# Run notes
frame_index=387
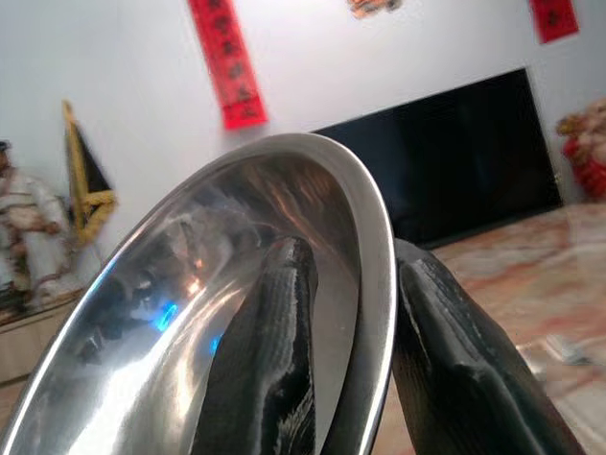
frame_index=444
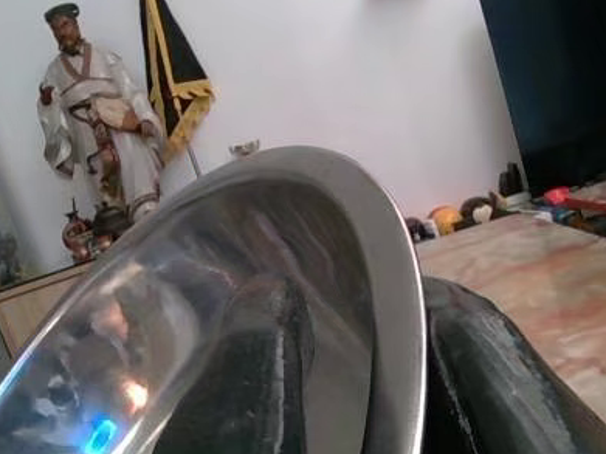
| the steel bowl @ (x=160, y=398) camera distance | 19.4 cm |
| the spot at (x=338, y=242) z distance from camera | 12.1 cm |
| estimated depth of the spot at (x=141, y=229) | 19.6 cm |
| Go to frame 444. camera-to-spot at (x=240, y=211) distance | 16.6 cm |
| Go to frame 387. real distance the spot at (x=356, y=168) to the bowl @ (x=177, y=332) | 12.8 cm |
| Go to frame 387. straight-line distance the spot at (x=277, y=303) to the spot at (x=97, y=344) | 15.0 cm |
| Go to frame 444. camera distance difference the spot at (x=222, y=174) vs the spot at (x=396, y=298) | 8.9 cm |
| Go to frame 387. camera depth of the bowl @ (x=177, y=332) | 18.6 cm |
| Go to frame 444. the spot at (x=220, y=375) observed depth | 7.0 cm |
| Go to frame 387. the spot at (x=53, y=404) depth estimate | 16.3 cm |
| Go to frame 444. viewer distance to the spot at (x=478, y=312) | 8.0 cm |
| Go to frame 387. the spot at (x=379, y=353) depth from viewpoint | 6.7 cm |
